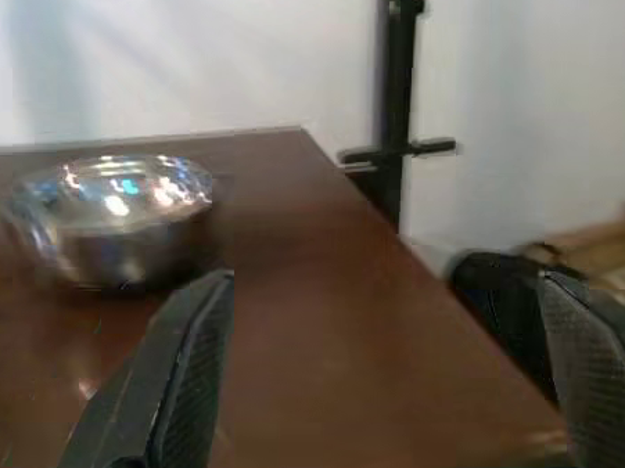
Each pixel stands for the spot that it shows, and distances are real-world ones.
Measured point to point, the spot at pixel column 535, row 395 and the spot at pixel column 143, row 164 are 40.4 centimetres apart.
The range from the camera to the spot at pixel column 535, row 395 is 36.4 centimetres.
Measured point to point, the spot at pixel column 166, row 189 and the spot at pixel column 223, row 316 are 47.2 centimetres apart.
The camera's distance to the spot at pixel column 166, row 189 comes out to 55.2 centimetres.
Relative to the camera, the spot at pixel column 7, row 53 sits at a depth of 82.9 centimetres.
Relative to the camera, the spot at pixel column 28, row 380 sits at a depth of 36.8 centimetres.
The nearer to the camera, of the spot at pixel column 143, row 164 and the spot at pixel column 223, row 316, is the spot at pixel column 223, row 316.
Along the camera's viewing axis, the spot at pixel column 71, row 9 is 82.5 centimetres out.
